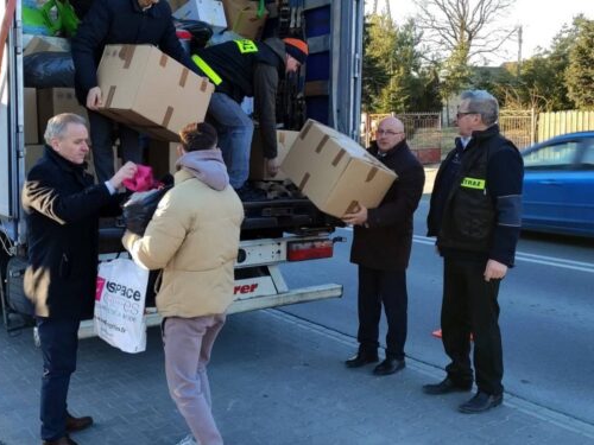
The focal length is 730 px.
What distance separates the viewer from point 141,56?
13.9 ft

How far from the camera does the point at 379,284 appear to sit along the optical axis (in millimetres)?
5004

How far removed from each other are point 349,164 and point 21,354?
2814mm

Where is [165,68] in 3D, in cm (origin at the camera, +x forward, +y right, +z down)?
(431, -78, -92)

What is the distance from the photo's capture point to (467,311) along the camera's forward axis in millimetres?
4528

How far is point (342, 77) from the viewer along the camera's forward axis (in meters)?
5.87

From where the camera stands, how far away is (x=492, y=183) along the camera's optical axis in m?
4.07

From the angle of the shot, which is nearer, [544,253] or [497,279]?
[497,279]

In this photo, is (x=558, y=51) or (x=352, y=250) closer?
(x=352, y=250)

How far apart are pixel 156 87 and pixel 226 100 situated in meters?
0.79

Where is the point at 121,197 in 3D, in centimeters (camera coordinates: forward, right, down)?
(371, -90, -13)

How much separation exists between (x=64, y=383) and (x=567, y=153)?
28.2 feet

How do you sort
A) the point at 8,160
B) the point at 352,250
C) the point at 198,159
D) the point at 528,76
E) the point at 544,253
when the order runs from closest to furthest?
1. the point at 198,159
2. the point at 8,160
3. the point at 352,250
4. the point at 544,253
5. the point at 528,76

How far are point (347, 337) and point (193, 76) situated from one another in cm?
251

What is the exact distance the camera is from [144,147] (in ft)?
18.3

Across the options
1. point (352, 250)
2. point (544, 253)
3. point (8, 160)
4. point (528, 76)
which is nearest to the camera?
point (8, 160)

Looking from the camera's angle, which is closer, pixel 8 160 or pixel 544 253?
pixel 8 160

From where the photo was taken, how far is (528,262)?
354 inches

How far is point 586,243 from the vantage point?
10414 millimetres

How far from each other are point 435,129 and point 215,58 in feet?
70.8

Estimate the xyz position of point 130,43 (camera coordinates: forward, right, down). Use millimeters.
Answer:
(4635, -1074, -1155)

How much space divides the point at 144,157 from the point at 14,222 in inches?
62.5

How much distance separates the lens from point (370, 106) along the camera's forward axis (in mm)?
33116
